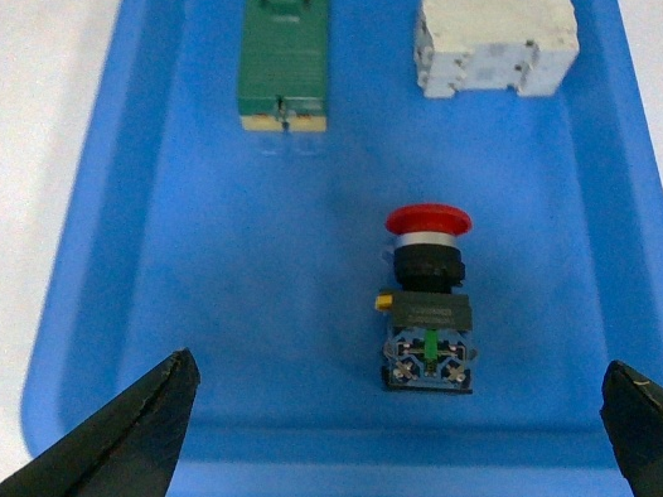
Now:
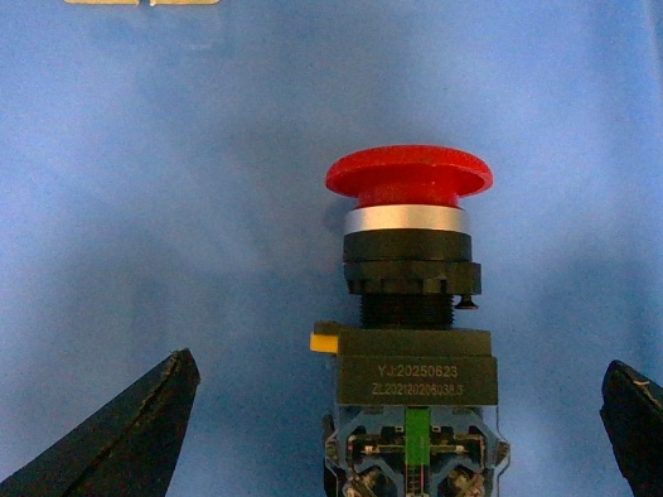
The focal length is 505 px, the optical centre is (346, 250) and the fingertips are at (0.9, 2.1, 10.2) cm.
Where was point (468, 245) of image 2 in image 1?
[458, 254]
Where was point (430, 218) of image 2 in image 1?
[440, 239]
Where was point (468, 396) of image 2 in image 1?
[457, 325]
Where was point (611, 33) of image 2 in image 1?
[548, 146]
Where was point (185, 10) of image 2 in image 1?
[307, 134]
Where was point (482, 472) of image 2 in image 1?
[463, 364]
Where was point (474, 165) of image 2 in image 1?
[463, 216]
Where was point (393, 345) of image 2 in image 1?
[419, 299]
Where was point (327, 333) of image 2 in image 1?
[386, 294]
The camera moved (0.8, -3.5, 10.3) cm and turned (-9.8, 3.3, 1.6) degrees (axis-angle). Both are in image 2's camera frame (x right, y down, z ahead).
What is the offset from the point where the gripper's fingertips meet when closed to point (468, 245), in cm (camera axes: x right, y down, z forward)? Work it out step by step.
Match in image 1: (458, 254)
Lens distortion: small
With the camera's turn undone = (458, 254) rotated by (9.8, -3.3, -1.6) degrees = (428, 165)
Parallax in y = 165 - 245 = -80 px
Pixels from centre = 165 - 250 = -85 px
Depth = (focal length × move down - pixels from centre × move ahead) / parallax = (505 × (-3.5) - (-85) × 10.3) / (-80) = (-1767.5 - (-875.5)) / (-80) = -892 / (-80) = 11.2 cm
Right of the camera = (x - centre x) × depth / focal length = (468 - 346) × 11.2 / 505 = 2.7 cm
Down from the camera = (y - centre y) × depth / focal length = (245 - 250) × 11.2 / 505 = -0.1 cm
Offset = (right, down, depth) - fingertips = (2.7, -0.1, 11.2) - (0.9, 2.1, 10.2) = (1.8, -2.2, 1.0) cm
Between the fingers? no
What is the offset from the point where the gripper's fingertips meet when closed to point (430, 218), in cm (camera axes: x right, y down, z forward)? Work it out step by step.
Match in image 1: (440, 239)
Lens distortion: small
With the camera's turn undone = (440, 239) rotated by (9.8, -3.3, -1.6) degrees = (410, 150)
Parallax in y = 150 - 218 = -68 px
Pixels from centre = 150 - 250 = -100 px
Depth = (focal length × move down - pixels from centre × move ahead) / parallax = (505 × (-3.5) - (-100) × 10.3) / (-68) = (-1767.5 - (-1030)) / (-68) = -737.5 / (-68) = 10.8 cm
Right of the camera = (x - centre x) × depth / focal length = (430 - 346) × 10.8 / 505 = 1.8 cm
Down from the camera = (y - centre y) × depth / focal length = (218 - 250) × 10.8 / 505 = -0.7 cm
Offset = (right, down, depth) - fingertips = (1.8, -0.7, 10.8) - (0.9, 2.1, 10.2) = (0.9, -2.8, 0.6) cm
Between the fingers? no
